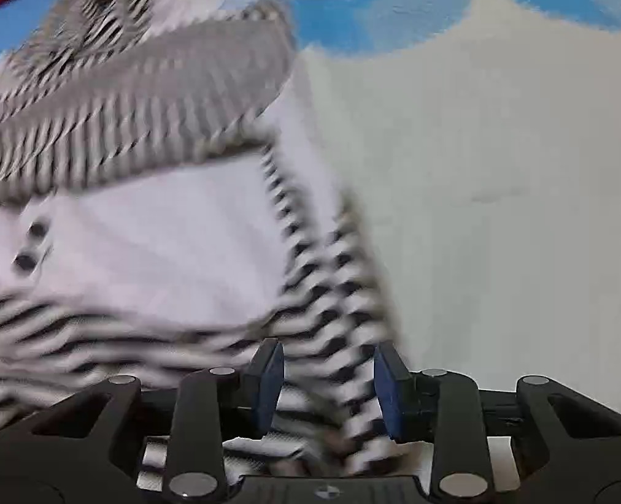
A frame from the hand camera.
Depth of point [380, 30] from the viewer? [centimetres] 41.7 cm
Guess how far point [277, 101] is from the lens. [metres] 0.370 m
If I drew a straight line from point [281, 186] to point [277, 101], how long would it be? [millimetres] 96 mm
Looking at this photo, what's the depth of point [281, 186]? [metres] 0.318 m
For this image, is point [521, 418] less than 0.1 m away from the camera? Yes
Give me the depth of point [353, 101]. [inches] 14.1 in
